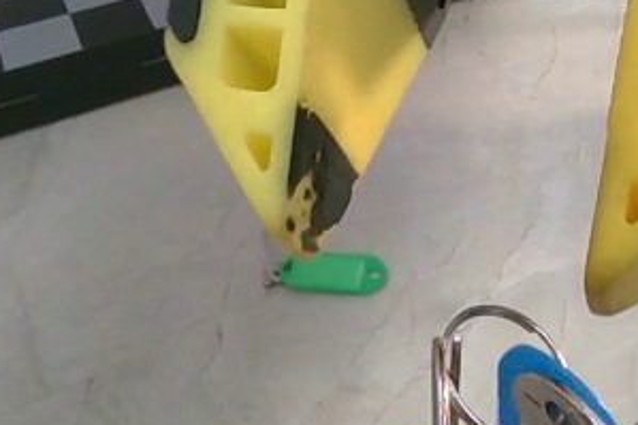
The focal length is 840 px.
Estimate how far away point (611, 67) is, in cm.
49.8
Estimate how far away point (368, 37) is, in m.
0.147
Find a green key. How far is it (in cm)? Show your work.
Position in the image: (331, 274)
Edge pixels: (269, 274), (389, 274)
Size in the image = 389 − 269 = 120 px
True size ≈ 5.4 cm
Distance = focal length × true size ÷ size in the image = 840 × 5.4 ÷ 120 = 37.8 cm
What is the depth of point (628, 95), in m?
0.109
